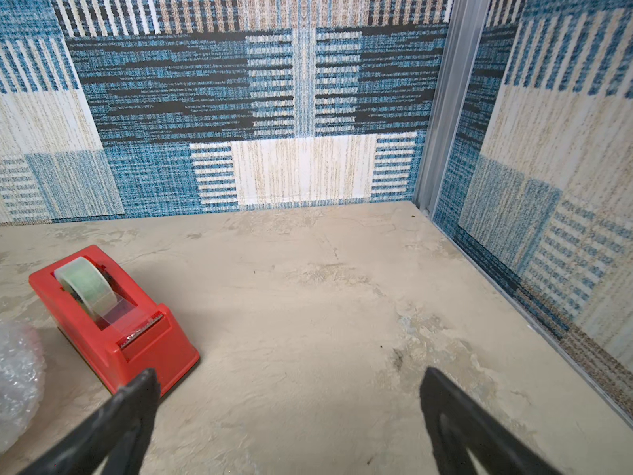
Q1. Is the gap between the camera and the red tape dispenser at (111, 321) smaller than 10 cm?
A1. no

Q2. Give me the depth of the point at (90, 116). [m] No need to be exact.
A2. approximately 0.39 m

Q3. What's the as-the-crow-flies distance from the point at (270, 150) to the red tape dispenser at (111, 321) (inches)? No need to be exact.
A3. approximately 14 in

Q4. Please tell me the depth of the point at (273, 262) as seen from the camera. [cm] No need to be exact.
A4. approximately 35 cm

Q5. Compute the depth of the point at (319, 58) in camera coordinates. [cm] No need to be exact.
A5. approximately 41 cm

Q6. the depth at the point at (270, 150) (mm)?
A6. approximately 458 mm

